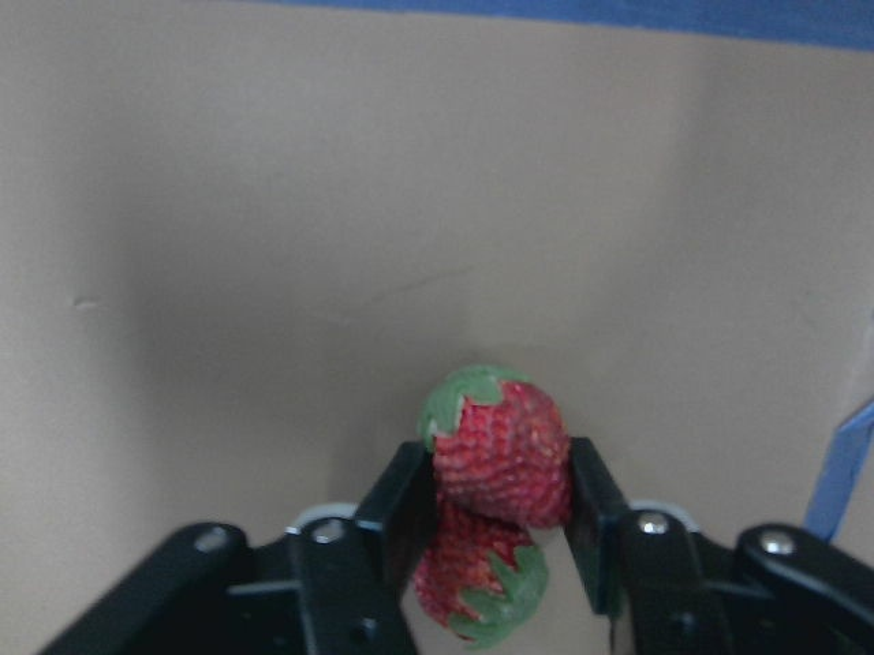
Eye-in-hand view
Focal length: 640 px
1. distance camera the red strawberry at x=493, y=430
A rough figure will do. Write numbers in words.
five inches
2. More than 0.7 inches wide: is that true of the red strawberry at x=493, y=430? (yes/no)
yes
